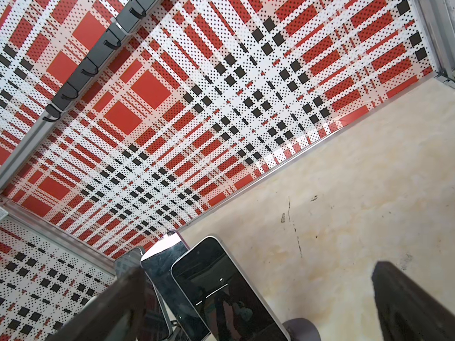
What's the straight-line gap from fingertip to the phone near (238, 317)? 21.1 cm.
